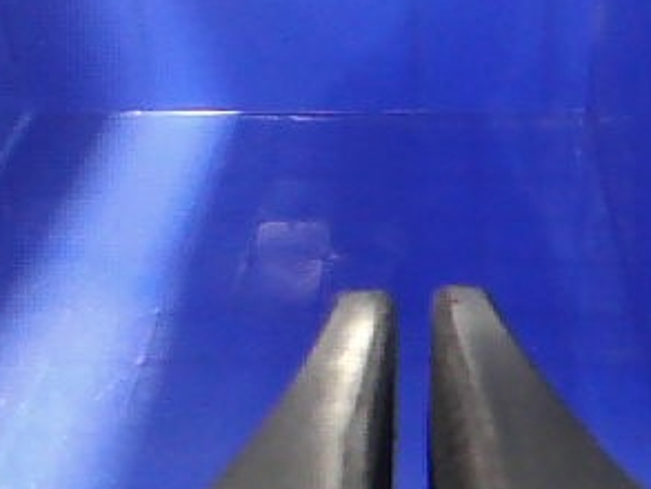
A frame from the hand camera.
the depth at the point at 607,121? roughly 48.3 cm
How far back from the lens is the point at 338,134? roughly 55.1 cm
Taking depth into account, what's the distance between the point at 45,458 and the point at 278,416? roughly 31.7 cm
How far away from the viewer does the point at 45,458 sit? roughly 39.1 cm
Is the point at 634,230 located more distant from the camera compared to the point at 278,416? yes
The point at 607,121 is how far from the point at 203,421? roughly 22.0 cm
